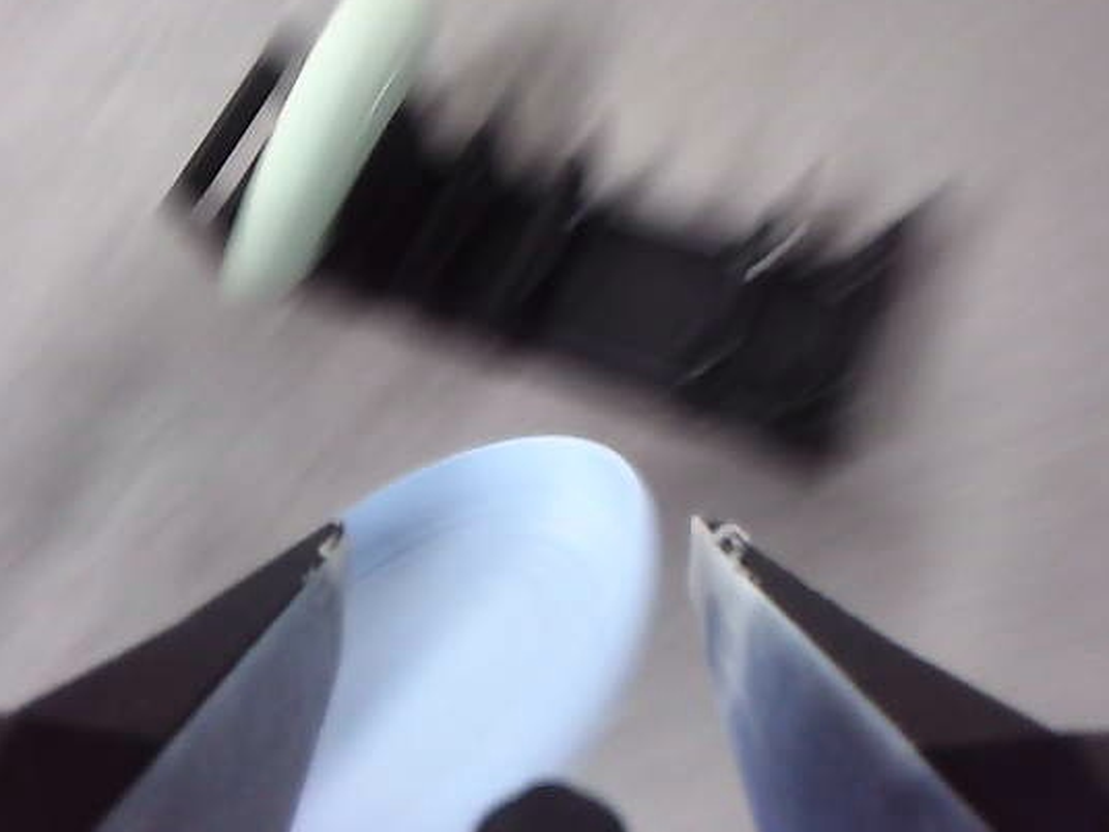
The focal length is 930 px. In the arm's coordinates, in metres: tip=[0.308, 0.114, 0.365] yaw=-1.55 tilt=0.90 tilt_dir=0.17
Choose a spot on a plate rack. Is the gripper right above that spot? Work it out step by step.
Plate rack: at (685, 296)
Going straight down, the gripper lands at: (663, 787)
Gap right in the image: about 0.028 m
Gap up in the image: about 0.248 m
Image right, in the arm's axes = (cos(yaw), sin(yaw)) = (cos(-1.55), sin(-1.55)) = (0.021, -1.000)
Image up, in the arm's axes = (-sin(yaw), cos(yaw)) = (1.000, 0.021)
Move = gap right * image right + gap up * image up = 0.028 * (0.021, -1.000) + 0.248 * (1.000, 0.021) = (0.249, -0.023) m
Goal = tip + move = (0.308, 0.114) + (0.249, -0.023) = (0.557, 0.091) m
Distance to move = sqrt(0.249^2 + (-0.023)^2) = 0.250 m
Lined up (within 0.02 m)? 0.250 >= 0.02, so no
